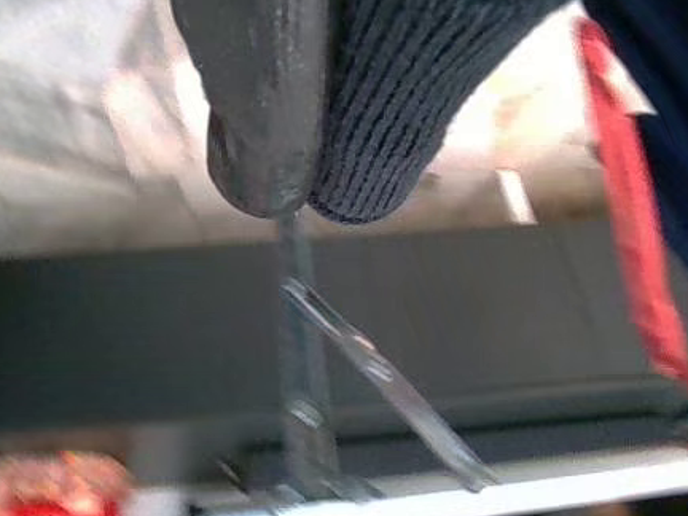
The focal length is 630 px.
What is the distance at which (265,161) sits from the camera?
0.261 feet

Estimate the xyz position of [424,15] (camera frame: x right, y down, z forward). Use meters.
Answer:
(0.009, -0.027, 0.071)

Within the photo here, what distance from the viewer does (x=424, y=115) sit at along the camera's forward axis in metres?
0.074

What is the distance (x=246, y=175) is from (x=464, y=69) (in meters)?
0.032

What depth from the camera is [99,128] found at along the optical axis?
1.121 metres

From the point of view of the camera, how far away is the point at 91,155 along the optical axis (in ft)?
3.850

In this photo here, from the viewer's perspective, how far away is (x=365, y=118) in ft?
0.242

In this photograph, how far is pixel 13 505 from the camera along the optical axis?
0.990m

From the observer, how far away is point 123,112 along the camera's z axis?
109.6 centimetres

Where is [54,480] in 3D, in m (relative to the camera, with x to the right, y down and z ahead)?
(-0.459, 0.353, 0.984)

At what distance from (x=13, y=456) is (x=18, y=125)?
1.871 feet

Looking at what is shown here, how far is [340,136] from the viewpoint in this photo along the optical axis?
0.075 meters

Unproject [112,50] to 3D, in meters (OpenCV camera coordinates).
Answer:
(-0.375, -0.337, 0.983)

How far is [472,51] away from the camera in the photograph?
0.074 metres

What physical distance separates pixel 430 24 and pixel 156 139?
1167 mm
